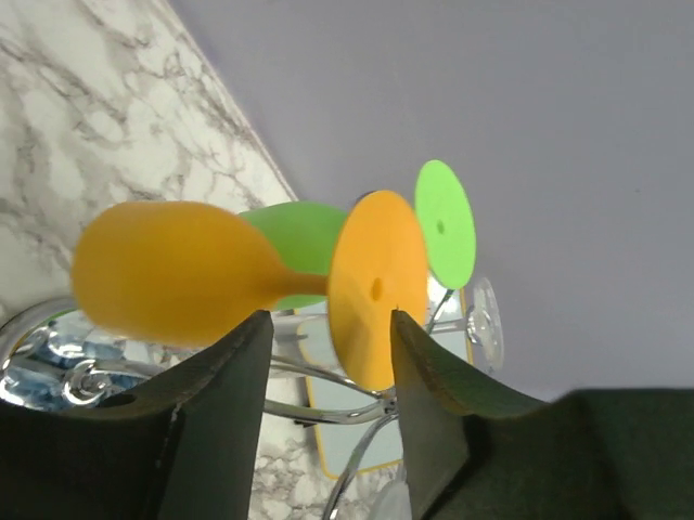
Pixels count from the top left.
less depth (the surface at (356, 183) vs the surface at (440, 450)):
The surface at (440, 450)
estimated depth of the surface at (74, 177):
0.392 meters
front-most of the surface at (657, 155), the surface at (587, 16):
The surface at (587, 16)
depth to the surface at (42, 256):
0.363 meters
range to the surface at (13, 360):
0.324 meters
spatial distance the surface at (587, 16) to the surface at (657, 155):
0.194 meters
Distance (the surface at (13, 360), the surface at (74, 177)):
0.170 meters
